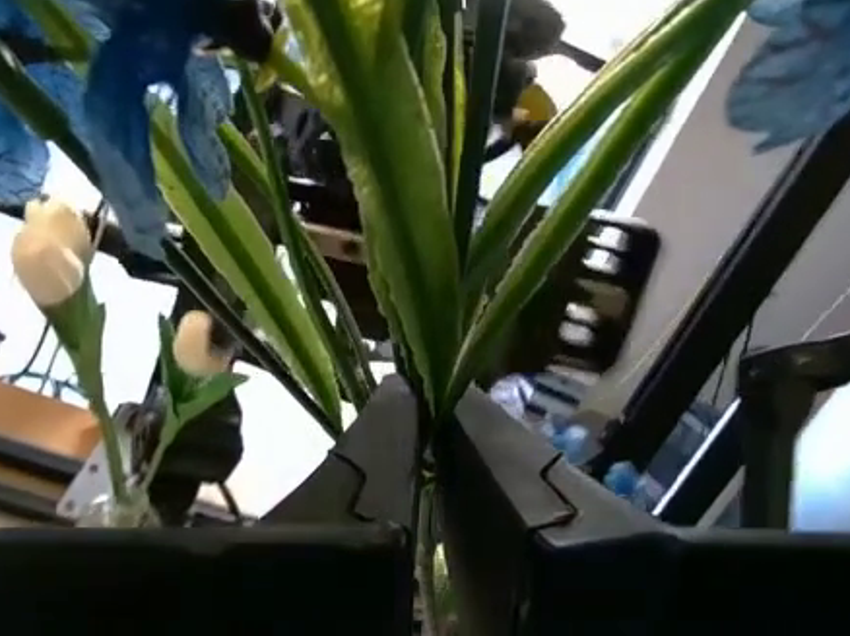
- A vertical line sweeps across the photo from left to right. Which does it reach last, the pale bud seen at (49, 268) or the green leaf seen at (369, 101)?
1: the pale bud
2: the green leaf
- 2
- When rendering a z-buffer whose values increase with distance from the camera, which has the larger value, the pale bud or the green leaf?
1: the green leaf
2: the pale bud
- 2
- If a grayscale depth render shows close things white and distant things black, which would be blacker, the green leaf or the pale bud?
1: the green leaf
2: the pale bud
- 2
- To widen the gap between the pale bud and the green leaf by moving only the pale bud, should it be shoved right or left in the image?
1: left
2: right
- 1
- Measuring in pixels up from the bottom edge of the photo, is the green leaf at a greater height than the pale bud?
1: yes
2: no
- 1
